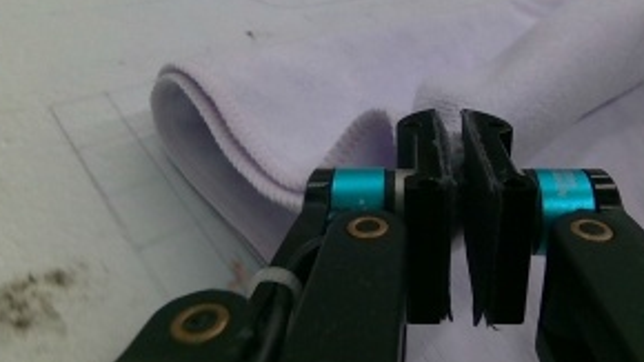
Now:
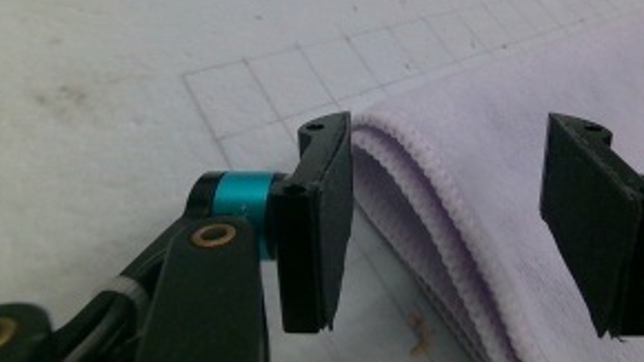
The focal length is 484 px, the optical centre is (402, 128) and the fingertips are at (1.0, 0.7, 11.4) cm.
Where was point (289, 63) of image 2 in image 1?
[145, 92]
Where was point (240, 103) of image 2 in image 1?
[99, 123]
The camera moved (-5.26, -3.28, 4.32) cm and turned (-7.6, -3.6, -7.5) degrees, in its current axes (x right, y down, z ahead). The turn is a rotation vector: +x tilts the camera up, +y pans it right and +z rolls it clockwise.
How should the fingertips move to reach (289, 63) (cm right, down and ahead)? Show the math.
In image 1: (145, 92)
Lens distortion: small
Corrected for the turn = (145, 92) rotated by (7.6, 3.6, 7.5) degrees = (188, -3)
Disparity in x = 188 - 289 = -101 px
Pixels from centre = 188 - 402 = -214 px
Depth = (focal length * move right - pixels from centre * move ahead) / disparity = (484 * (-5.26) - (-214) * 4.32) / (-101) = (-2545.84 - (-924.48)) / (-101) = -1621.36 / (-101) = 16.1 cm
Right of the camera = (x - centre x) * depth / focal length = (289 - 402) * 16.1 / 484 = -3.8 cm
Down from the camera = (y - centre y) * depth / focal length = (63 - 128) * 16.1 / 484 = -2.2 cm
From the fingertips = (right, down, depth) - fingertips = (-3.8, -2.2, 16.1) - (1.0, 0.7, 11.4) = (-4.8, -2.9, 4.7) cm
Is that point where the fingertips would close? no
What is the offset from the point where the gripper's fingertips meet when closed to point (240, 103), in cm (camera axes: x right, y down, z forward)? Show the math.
In image 1: (99, 123)
Lens distortion: small
Corrected for the turn = (99, 123) rotated by (7.6, 3.6, 7.5) degrees = (143, 23)
Disparity in x = 143 - 240 = -97 px
Pixels from centre = 143 - 402 = -259 px
Depth = (focal length * move right - pixels from centre * move ahead) / disparity = (484 * (-5.26) - (-259) * 4.32) / (-97) = (-2545.84 - (-1118.88)) / (-97) = -1426.96 / (-97) = 14.7 cm
Right of the camera = (x - centre x) * depth / focal length = (240 - 402) * 14.7 / 484 = -4.9 cm
Down from the camera = (y - centre y) * depth / focal length = (103 - 128) * 14.7 / 484 = -0.8 cm
From the fingertips = (right, down, depth) - fingertips = (-4.9, -0.8, 14.7) - (1.0, 0.7, 11.4) = (-5.9, -1.5, 3.3) cm
Is that point where the fingertips would close? no
